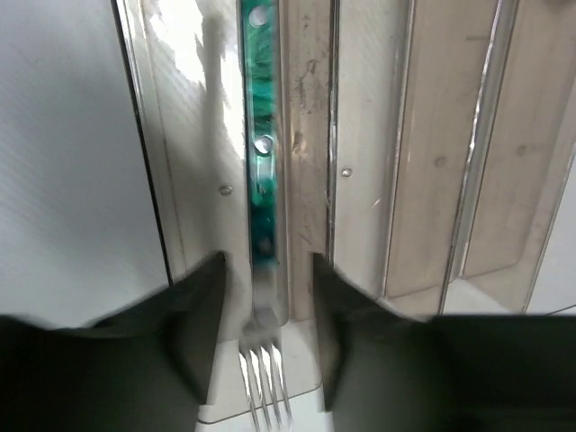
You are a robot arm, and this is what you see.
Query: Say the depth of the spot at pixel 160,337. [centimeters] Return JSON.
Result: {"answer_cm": 6.9}
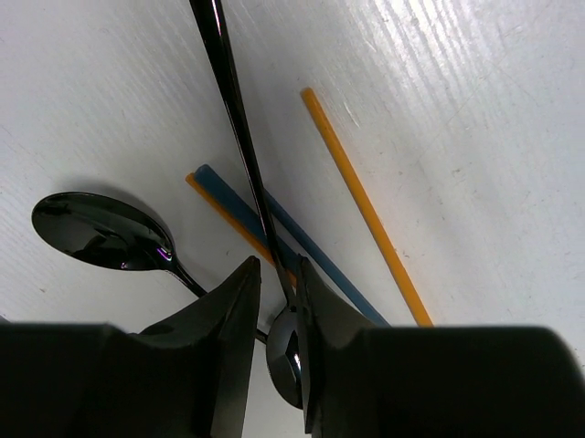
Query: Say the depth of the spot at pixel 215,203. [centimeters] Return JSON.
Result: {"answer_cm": 14.6}
